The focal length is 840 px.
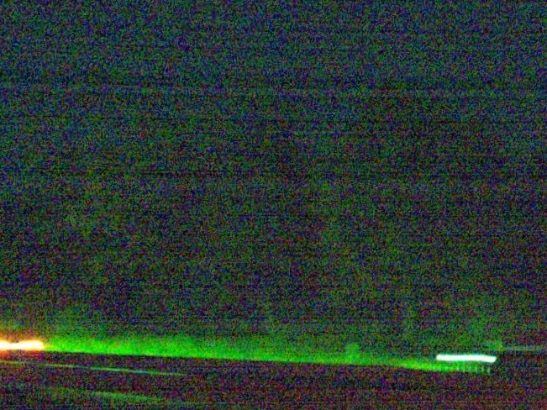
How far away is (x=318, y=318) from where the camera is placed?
5817cm

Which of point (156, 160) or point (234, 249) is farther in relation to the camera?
point (156, 160)

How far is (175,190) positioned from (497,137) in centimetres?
2648

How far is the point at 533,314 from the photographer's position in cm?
4840

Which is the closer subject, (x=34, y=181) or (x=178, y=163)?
(x=178, y=163)

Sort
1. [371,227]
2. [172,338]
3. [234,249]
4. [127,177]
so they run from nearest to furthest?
[371,227]
[234,249]
[172,338]
[127,177]

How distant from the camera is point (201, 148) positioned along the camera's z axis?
6302 centimetres

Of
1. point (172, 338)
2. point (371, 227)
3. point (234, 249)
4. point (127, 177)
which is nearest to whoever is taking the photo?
point (371, 227)

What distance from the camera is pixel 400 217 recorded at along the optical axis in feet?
138

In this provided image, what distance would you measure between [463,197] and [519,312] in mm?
7365

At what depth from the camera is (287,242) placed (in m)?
50.2

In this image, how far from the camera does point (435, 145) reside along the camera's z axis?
43.1 metres

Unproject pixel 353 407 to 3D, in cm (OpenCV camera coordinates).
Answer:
(77, 195, 827)

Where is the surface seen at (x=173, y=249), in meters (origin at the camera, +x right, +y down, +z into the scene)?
(-6.98, 3.28, 64.64)

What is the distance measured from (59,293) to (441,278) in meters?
46.2

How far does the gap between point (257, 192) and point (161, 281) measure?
1089cm

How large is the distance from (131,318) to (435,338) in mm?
33590

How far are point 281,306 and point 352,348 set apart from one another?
16.9 metres

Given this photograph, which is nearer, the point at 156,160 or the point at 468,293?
the point at 468,293

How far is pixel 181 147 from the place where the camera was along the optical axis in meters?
72.7

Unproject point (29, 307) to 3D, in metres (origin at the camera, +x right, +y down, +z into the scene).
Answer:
(-20.25, 8.73, 78.30)

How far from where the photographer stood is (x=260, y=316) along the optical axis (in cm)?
6078

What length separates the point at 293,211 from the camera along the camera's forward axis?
52254mm
